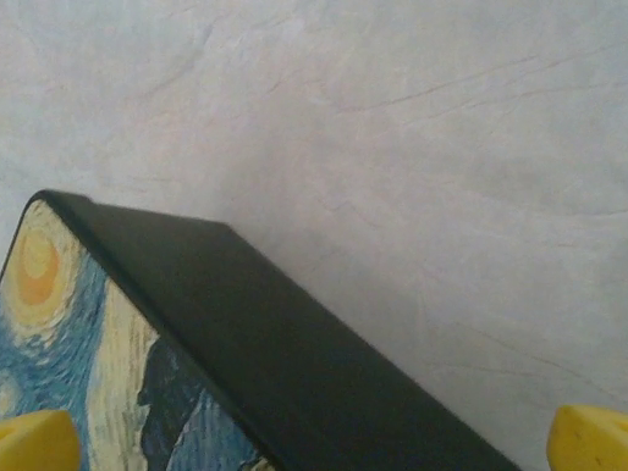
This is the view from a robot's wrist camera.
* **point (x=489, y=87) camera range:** 165 millimeters
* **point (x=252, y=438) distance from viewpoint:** 101 millimeters
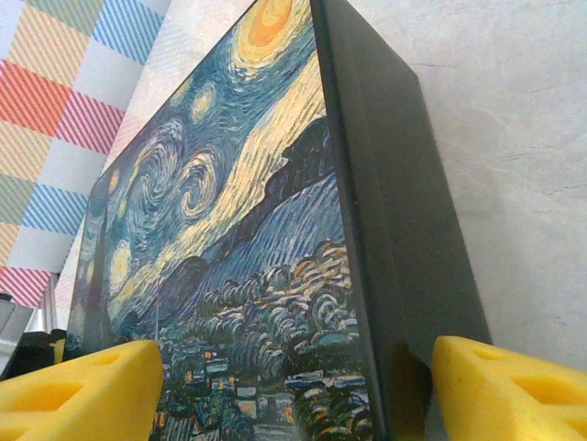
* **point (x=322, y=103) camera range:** 106 millimeters
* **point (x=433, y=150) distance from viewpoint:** 163 millimeters
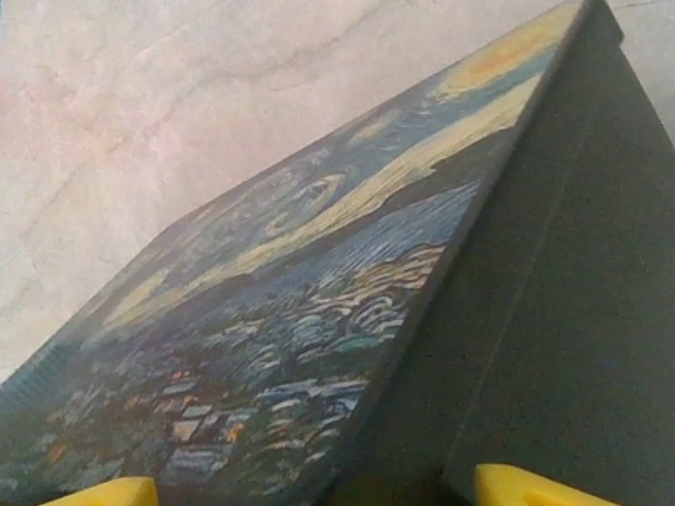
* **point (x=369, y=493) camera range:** 84 millimeters
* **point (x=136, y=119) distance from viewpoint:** 459 millimeters
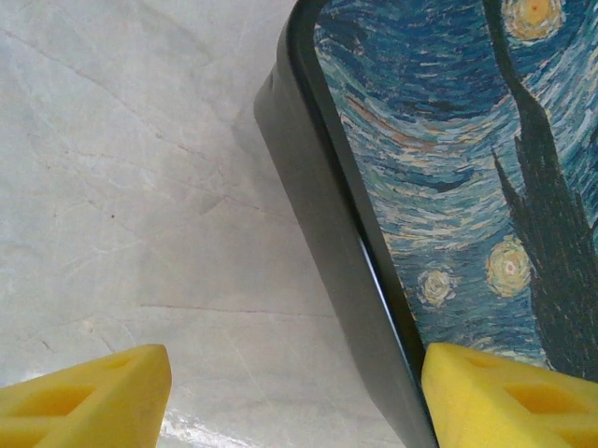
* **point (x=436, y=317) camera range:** 94 millimeters
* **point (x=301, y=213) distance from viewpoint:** 150 millimeters
